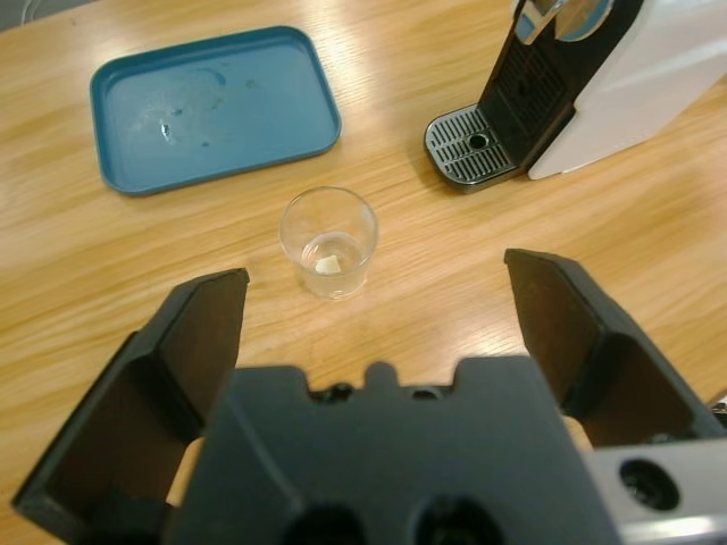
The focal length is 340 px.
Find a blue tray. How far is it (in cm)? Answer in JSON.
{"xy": [212, 105], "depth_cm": 35.6}
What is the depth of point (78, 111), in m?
0.344
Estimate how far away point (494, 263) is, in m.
0.337
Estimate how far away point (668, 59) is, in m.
0.232
